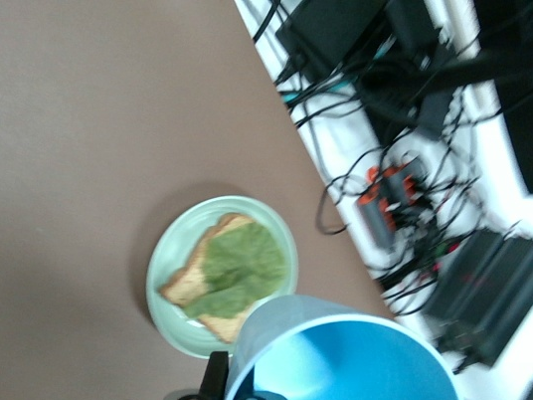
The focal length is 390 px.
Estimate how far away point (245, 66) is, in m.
0.470
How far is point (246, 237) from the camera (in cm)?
47.0
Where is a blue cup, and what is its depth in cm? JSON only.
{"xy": [317, 352], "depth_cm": 20.1}
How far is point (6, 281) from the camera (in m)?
0.364
